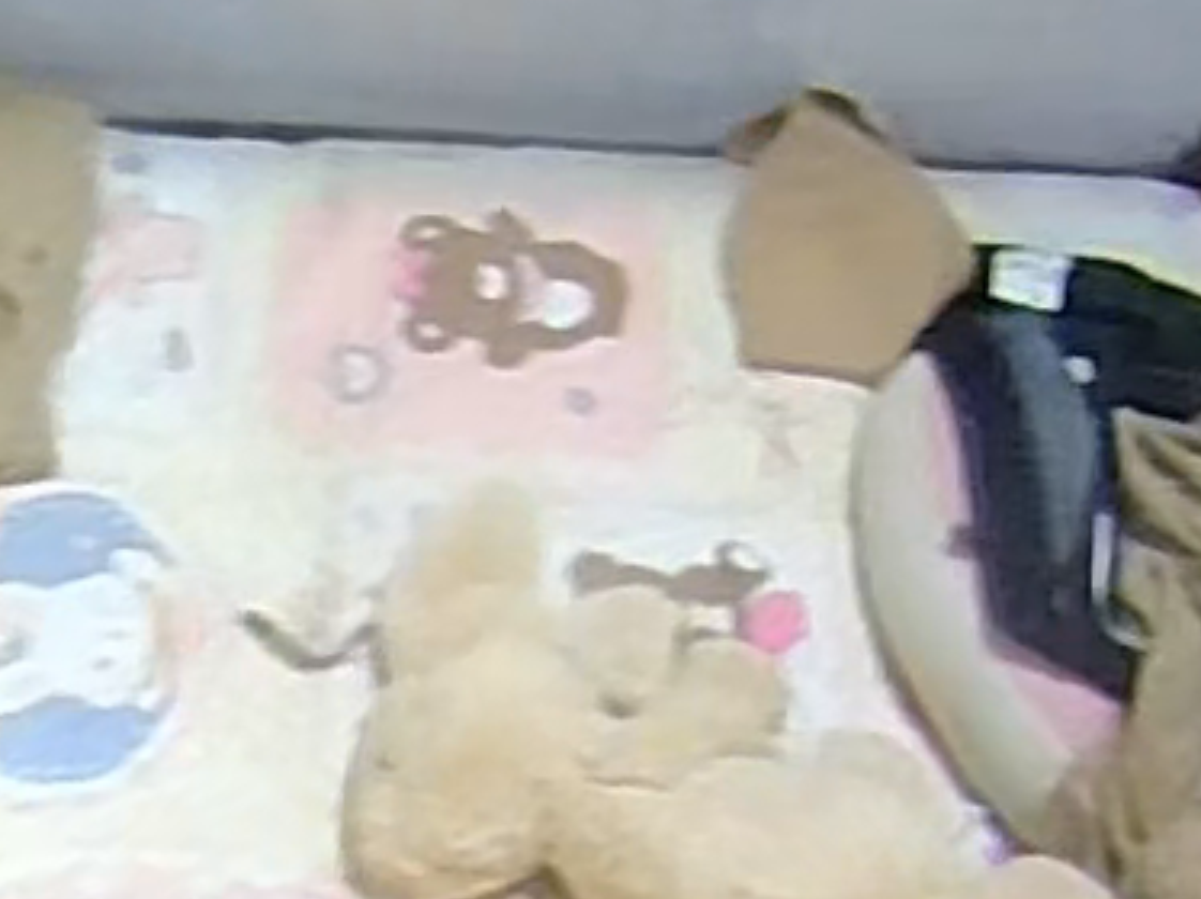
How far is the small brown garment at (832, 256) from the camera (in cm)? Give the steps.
Edge pixels: (838, 95), (838, 381)
Physical size ≈ 16.6 cm
Size in pixels = 381 - 95 = 286 px
Focal length ≈ 2100 px
Depth = focal length × physical size / size in pixels = 2100 × 16.6 / 286 = 121.9 cm
